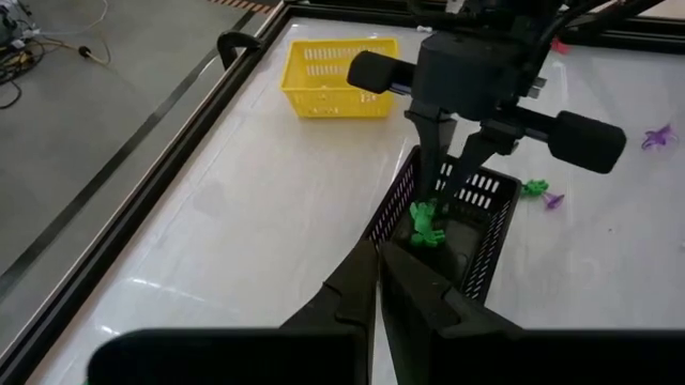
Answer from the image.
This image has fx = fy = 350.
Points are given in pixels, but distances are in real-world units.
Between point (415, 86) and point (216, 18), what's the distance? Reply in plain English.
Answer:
Approximately 249.9 cm.
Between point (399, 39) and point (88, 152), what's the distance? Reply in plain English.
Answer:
Approximately 170.3 cm.
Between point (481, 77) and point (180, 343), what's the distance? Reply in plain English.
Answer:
Approximately 17.9 cm.
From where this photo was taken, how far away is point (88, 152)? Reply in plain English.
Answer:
164.5 cm or so.
